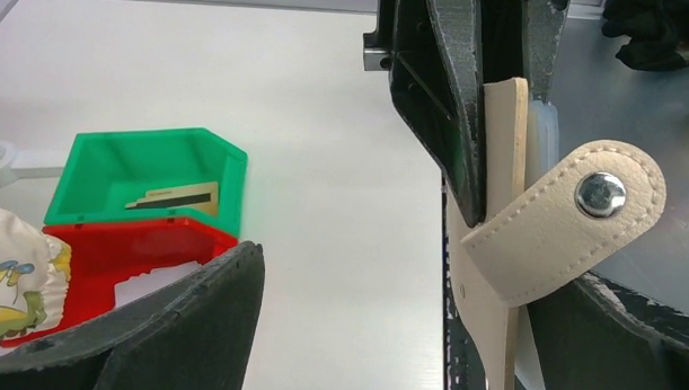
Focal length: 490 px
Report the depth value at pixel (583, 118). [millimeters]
around 670 mm
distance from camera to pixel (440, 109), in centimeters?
around 18.2 cm
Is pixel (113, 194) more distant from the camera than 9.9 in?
yes
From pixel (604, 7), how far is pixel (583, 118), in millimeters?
around 283 mm
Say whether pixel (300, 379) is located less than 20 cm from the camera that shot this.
no
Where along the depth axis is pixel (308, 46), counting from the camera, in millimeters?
around 778 mm
